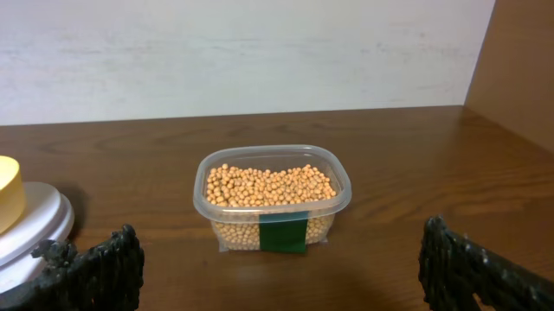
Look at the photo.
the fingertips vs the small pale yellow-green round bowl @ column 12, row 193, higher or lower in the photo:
lower
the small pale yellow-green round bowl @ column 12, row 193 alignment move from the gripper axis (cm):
left 25.5, down 7.7
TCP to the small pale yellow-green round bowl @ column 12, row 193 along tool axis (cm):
15.6
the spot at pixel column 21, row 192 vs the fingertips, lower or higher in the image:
higher
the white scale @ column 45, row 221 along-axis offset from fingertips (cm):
15.8
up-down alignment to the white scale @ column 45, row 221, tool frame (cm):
down 11.1
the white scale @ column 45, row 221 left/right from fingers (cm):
left 23.7
